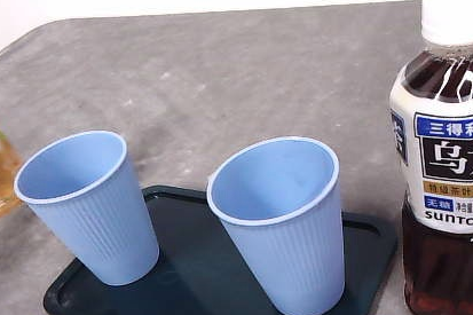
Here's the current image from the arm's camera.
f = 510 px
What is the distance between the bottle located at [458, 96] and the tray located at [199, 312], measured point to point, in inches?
Estimated: 9.8 in.
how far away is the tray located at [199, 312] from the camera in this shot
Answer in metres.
Somewhere near 0.389 m.
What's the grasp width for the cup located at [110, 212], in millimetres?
73 mm or so.
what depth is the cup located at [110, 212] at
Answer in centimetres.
Roughly 37.3 cm.
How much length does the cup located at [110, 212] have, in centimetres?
That's around 12.2 cm.
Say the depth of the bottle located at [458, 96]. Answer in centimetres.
About 21.9 cm.
